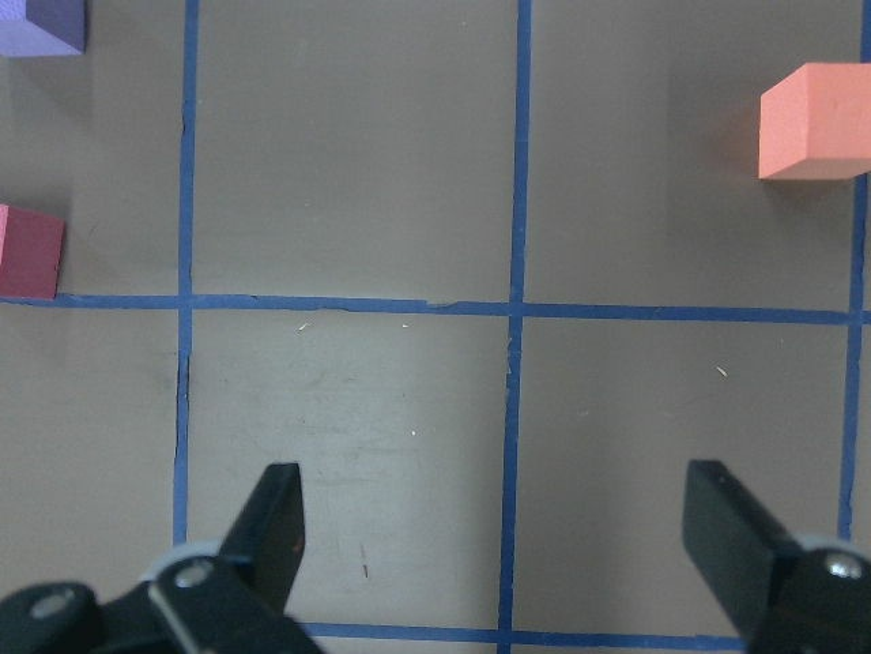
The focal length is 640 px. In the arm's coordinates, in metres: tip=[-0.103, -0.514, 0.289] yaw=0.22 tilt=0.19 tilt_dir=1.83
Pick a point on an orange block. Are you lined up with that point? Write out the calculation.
Orange block: pixel (814, 119)
Spot straight below the gripper: (475, 372)
Offset right in the picture ≈ 0.207 m
Offset up in the picture ≈ 0.159 m
Picture right, in the arm's axes = (cos(yaw), sin(yaw)) = (cos(0.22), sin(0.22)) = (0.976, 0.218)
Picture up, in the arm's axes = (-sin(yaw), cos(yaw)) = (-0.218, 0.976)
Move = offset right × picture right + offset up × picture up = 0.207 × (0.976, 0.218) + 0.159 × (-0.218, 0.976) = (0.167, 0.200) m
New position = tip + move = (-0.103, -0.514) + (0.167, 0.200) = (0.064, -0.314) m
Length of the move = √(0.167² + 0.200²) = 0.261 m
Lined up (within 0.02 m)? 0.261 ≥ 0.02, so no
